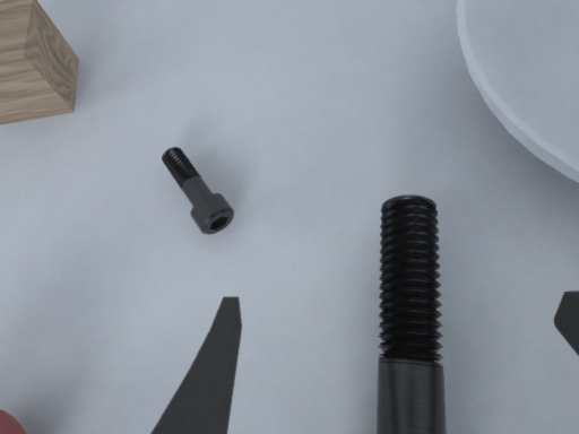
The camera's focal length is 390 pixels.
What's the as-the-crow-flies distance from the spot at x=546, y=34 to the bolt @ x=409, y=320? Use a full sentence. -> Measured in 3D, the distance from the spot at x=546, y=34 to the bolt @ x=409, y=320 is 0.166 meters.
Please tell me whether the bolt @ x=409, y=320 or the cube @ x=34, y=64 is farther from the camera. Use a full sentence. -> Checking the bolt @ x=409, y=320 against the cube @ x=34, y=64, the farther from the camera turns out to be the cube.
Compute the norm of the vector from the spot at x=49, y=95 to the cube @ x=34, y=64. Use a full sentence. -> A string stretched from the spot at x=49, y=95 to the cube @ x=34, y=64 would measure 0.017 meters.
